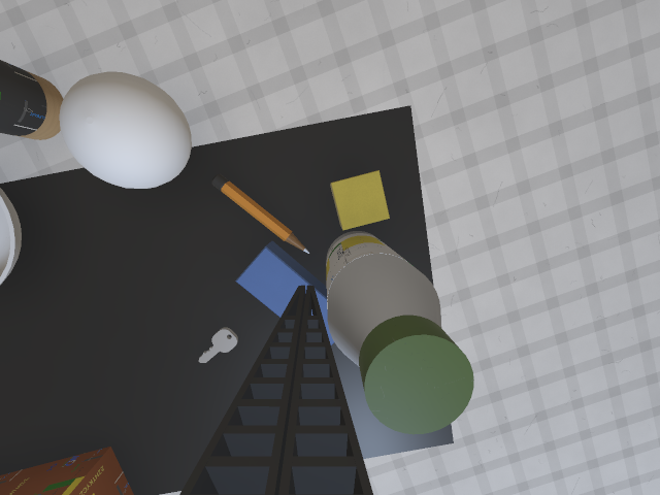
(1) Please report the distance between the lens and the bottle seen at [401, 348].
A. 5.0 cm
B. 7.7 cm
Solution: B.
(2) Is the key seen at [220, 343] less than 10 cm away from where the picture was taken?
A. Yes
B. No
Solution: B.
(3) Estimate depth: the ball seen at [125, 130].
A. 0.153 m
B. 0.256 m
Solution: A.
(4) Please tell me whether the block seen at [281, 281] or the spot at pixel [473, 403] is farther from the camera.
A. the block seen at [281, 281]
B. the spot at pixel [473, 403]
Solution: B.
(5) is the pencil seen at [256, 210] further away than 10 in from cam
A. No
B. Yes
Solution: A.
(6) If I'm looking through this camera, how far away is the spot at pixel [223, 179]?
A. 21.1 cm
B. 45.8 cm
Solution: A.
